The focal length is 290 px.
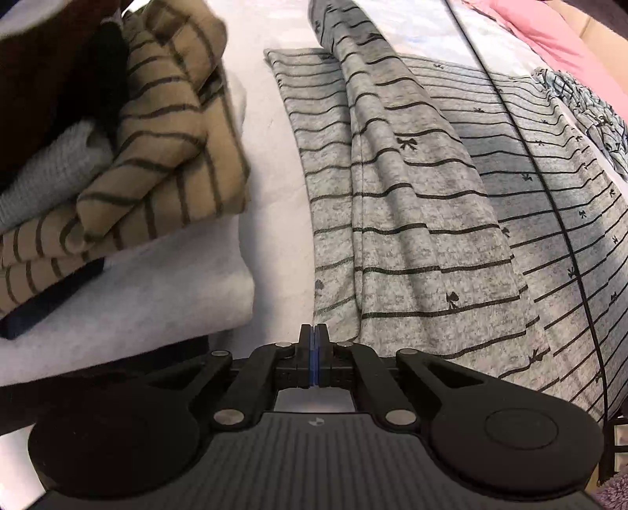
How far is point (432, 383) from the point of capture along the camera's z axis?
2.84 inches

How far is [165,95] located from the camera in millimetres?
76

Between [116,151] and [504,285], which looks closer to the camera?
[116,151]

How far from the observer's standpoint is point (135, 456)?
41 mm

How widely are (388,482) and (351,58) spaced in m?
0.351

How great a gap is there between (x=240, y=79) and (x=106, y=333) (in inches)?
12.83

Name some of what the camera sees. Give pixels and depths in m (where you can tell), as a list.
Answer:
- pale grey knit (54, 172)
- thin black cable (522, 139)
- grey striped garment (412, 235): 0.210 m

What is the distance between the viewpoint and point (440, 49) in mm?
405

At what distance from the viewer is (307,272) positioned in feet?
0.668

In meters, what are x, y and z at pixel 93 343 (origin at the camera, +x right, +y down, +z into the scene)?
(-0.089, 0.032, 0.089)

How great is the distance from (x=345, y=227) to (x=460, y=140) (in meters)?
0.186

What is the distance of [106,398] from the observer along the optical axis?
56mm

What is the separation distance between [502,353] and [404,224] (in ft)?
0.412

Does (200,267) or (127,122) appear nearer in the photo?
(127,122)

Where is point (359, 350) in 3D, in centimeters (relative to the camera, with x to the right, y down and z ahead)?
(1.6, 3.2, 10.3)

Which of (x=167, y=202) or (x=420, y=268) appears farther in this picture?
(x=420, y=268)

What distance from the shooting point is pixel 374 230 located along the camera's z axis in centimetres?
21.6

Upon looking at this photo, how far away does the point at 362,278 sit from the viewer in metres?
0.203
